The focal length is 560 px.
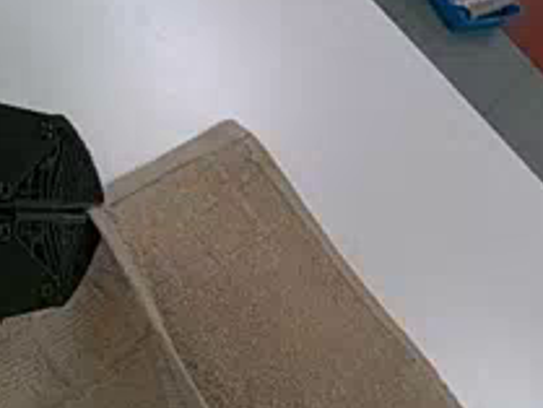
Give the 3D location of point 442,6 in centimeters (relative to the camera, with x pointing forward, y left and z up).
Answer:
(181.1, -55.8, 64.1)

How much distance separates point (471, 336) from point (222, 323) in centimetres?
15.7

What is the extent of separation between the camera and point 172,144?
0.312 m

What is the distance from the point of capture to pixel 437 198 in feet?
1.212

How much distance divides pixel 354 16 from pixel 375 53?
3.4 centimetres

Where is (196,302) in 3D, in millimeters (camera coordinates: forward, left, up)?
(275, 36, -48)

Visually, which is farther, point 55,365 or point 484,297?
point 484,297

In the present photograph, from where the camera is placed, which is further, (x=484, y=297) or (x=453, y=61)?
(x=453, y=61)

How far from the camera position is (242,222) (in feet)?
0.992

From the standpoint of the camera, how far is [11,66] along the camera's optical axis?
297mm

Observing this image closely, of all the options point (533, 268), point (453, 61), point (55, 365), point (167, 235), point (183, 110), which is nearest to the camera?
point (55, 365)

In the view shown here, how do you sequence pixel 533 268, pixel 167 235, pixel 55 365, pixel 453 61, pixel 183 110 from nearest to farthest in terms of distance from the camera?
pixel 55 365, pixel 167 235, pixel 183 110, pixel 533 268, pixel 453 61

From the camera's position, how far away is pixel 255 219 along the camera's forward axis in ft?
1.003

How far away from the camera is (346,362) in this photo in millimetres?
288

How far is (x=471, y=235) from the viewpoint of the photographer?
1.205 ft

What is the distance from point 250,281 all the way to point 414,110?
0.620 feet

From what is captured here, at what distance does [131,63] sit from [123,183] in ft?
0.258

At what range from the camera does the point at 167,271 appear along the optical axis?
10.90 inches

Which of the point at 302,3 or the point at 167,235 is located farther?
the point at 302,3

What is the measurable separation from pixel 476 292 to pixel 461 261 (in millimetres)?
22

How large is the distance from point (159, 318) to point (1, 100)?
0.137 metres

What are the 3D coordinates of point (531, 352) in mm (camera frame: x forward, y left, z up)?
(344, -163, -93)

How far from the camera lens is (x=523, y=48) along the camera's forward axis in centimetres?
196.7
